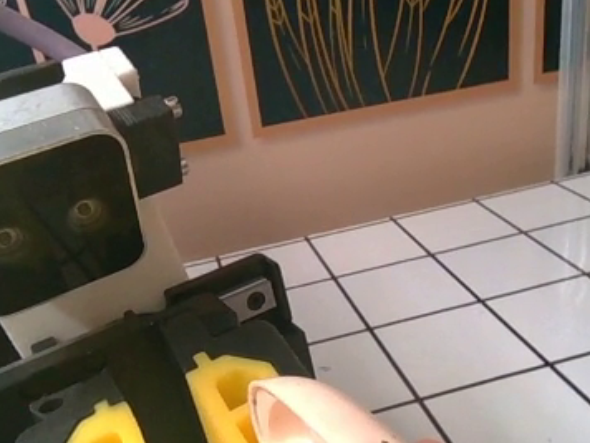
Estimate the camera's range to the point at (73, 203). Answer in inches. Approximately 5.4 in.
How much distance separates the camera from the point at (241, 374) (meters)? Estimated at 0.153 m.
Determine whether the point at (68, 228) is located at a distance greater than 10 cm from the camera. yes
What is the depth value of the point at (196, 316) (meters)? Around 0.171 m.
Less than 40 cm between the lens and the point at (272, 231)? no
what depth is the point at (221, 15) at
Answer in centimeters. 70.4 cm or so.
